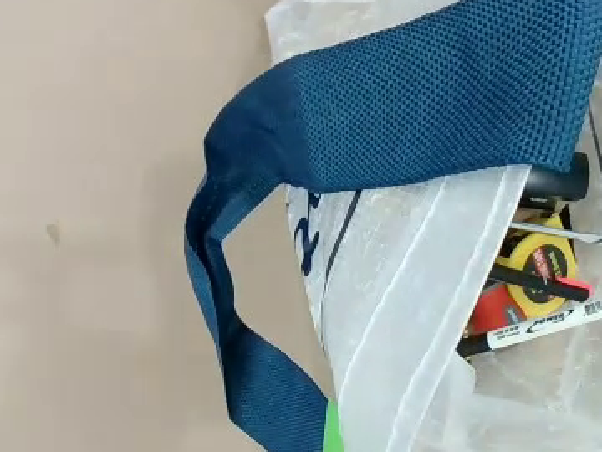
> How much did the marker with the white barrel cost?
I can't tell its price from the photo.
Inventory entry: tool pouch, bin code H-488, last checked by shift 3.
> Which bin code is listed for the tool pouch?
H-488
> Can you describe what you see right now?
A wide blue woven strap lies across a whitish translucent bag holding a tape measure, a marker and other small items, on a plain beige surface.
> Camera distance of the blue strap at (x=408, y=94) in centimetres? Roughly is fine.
approximately 10 cm
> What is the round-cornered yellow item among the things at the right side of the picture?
A tape measure
